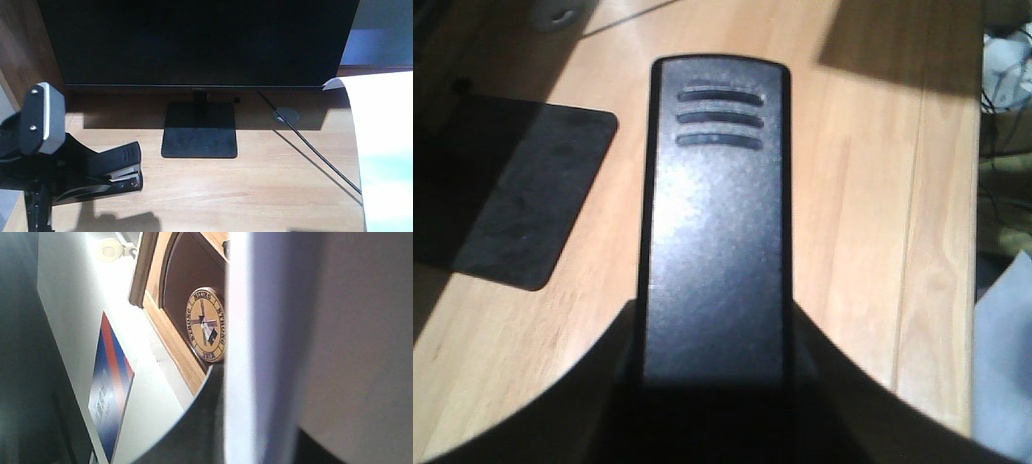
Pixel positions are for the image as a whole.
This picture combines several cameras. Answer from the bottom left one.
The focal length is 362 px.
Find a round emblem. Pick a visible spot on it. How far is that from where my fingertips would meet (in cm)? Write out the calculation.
Where the fingertips would meet: at (232, 387), depth ≈ 12.0 cm
Round emblem: at (207, 324), depth ≈ 74.0 cm
Forward = object depth - fingertip depth = 74.0 - 12.0 = 62.0 cm
Right of the fingertips ≈ -5.0 cm
Down from the fingertips ≈ 2.6 cm
Total distance = sqrt(forward^2 + right^2 + down^2) = sqrt(62.0^2 + (-5.0)^2 + 2.6^2) = 62.3 cm
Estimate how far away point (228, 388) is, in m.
0.099
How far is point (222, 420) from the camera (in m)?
0.083
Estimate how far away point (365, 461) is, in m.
0.333
